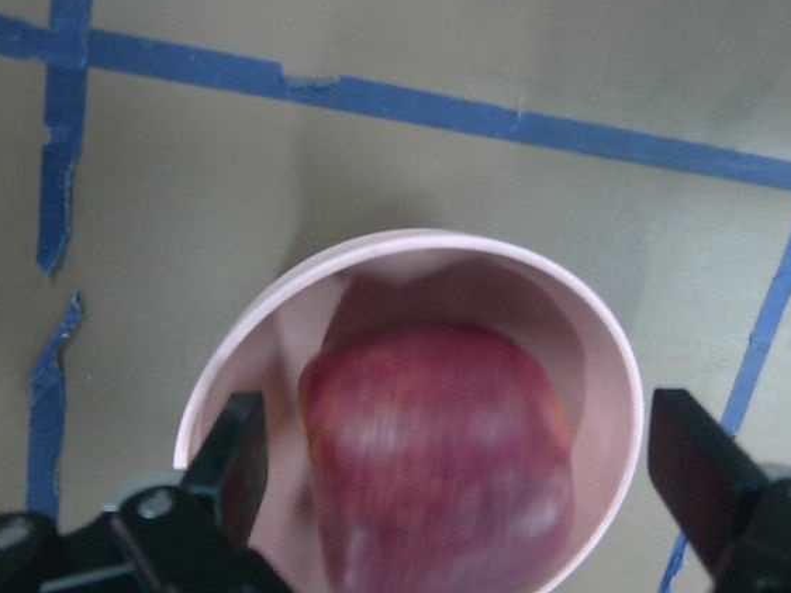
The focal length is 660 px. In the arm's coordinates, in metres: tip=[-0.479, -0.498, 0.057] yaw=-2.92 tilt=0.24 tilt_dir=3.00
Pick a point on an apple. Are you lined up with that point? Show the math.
Apple: pixel (435, 427)
Where the gripper would land: (455, 412)
Gap right in the picture ≈ -0.006 m
Gap up in the picture ≈ -0.001 m
Picture right, in the arm's axes = (cos(yaw), sin(yaw)) = (cos(-2.92), sin(-2.92)) = (-0.976, -0.220)
Picture up, in the arm's axes = (-sin(yaw), cos(yaw)) = (0.220, -0.976)
Move = gap right × picture right + gap up × picture up = -0.006 × (-0.976, -0.220) + (-0.001) × (0.220, -0.976) = (0.006, 0.002) m
New position = tip + move = (-0.479, -0.498) + (0.006, 0.002) = (-0.473, -0.496) m
Length of the move = √(0.006² + 0.002²) = 0.006 m
Lined up (within 0.02 m)? 0.006 < 0.02, so yes
